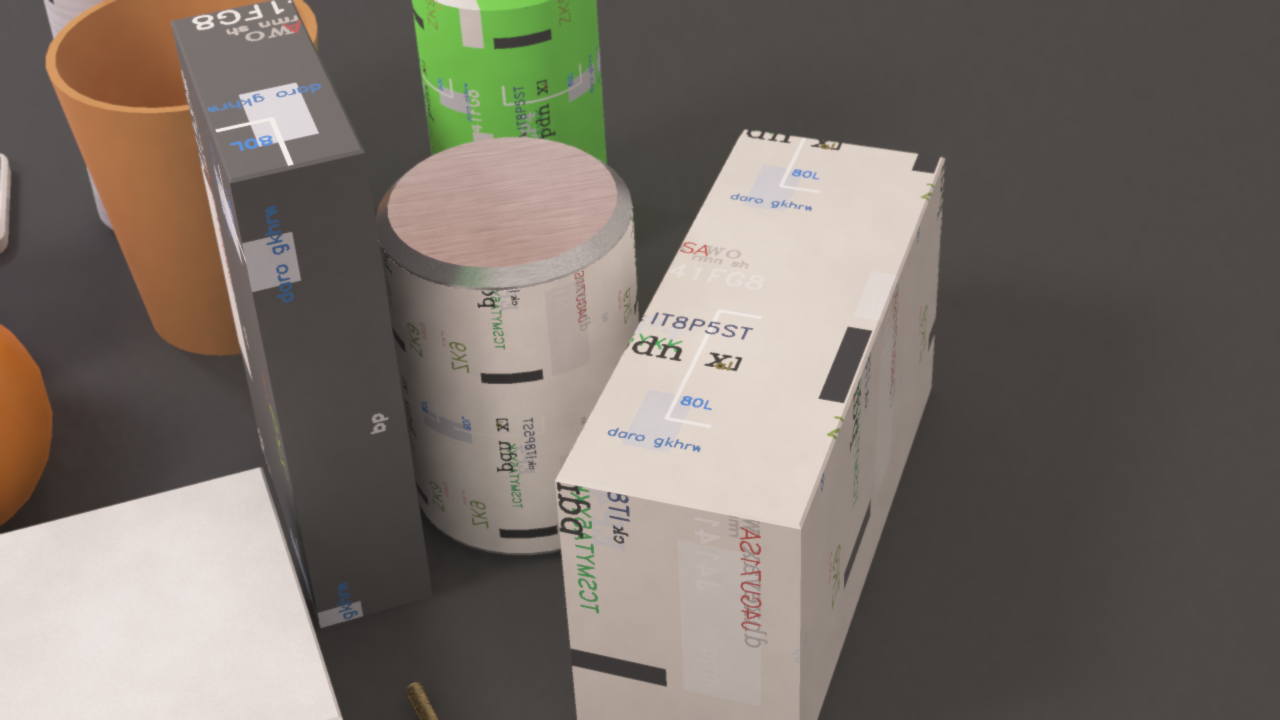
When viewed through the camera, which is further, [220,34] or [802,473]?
[220,34]

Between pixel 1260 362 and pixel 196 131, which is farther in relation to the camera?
pixel 1260 362

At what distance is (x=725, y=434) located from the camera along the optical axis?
1.704ft

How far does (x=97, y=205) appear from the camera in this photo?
30.03 inches

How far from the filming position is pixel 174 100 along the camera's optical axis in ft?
2.34

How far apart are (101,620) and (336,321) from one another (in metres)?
0.10

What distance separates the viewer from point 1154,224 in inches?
29.24

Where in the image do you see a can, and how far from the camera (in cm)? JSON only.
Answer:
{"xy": [504, 326], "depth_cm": 56.0}

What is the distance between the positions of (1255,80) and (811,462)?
15.59 inches

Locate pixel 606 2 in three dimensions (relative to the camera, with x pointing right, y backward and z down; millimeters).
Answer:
(-15, -892, -158)

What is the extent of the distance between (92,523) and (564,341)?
0.470 feet

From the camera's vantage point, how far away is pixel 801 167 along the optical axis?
2.017 feet

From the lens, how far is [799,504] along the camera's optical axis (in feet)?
1.63

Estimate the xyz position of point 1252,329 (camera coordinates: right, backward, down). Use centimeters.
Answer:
(21.0, -69.2, -1.0)

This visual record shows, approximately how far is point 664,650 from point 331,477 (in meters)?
0.11

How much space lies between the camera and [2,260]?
2.482ft

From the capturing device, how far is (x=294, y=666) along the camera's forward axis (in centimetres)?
52.4

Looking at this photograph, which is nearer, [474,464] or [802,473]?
[802,473]
